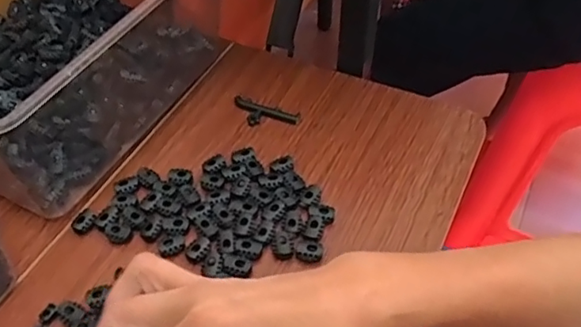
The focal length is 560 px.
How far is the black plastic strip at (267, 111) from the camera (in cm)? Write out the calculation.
Endpoints: (233, 99), (301, 119)
True size ≈ 6.9 cm
Size in pixels = √((301 - 233)² + (119 - 99)²) = 71 px
Distance = focal length · true size / size in pixels = 560 · 6.9 / 71 = 54.4 cm
